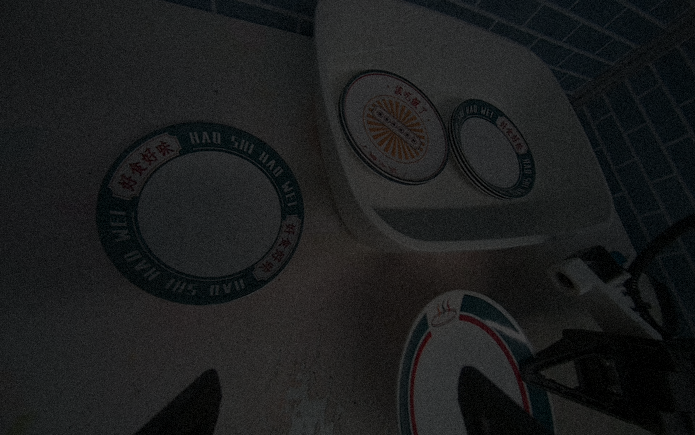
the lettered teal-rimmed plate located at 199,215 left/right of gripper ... Left.
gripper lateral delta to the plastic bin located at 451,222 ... Right: 18 cm.
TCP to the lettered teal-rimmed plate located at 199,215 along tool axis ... 17 cm.
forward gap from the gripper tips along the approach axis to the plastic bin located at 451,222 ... 28 cm.
